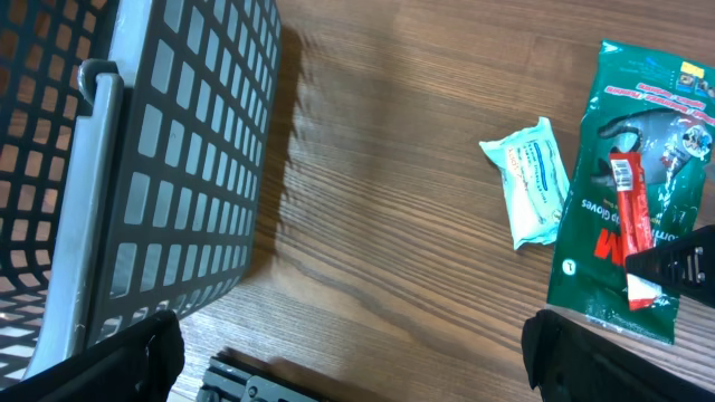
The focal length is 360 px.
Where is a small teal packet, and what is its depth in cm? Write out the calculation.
Location: (525, 155)
Edge pixels: (514, 133), (551, 242)
Span in pixels = sqrt((551 - 514)^2 + (242 - 133)^2) = 115 px
Actual span ≈ 11.5 cm
Distance from the camera = focal length * actual span / span in pixels = 360 * 11.5 / 115 = 36.0 cm
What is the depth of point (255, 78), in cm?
33.6
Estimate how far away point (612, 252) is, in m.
0.35
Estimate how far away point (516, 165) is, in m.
0.36
